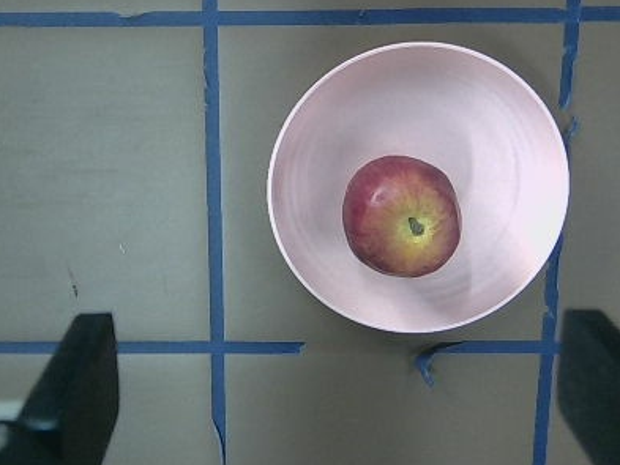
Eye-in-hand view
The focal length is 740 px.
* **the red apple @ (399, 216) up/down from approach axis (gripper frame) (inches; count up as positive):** -2.2
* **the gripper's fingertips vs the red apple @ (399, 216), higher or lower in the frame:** lower
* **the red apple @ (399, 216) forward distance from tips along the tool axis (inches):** 10.7
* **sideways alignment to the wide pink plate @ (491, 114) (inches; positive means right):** 4.6
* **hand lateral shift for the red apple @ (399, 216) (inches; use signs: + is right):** 2.0
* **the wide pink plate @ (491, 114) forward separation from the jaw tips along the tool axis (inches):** 13.2
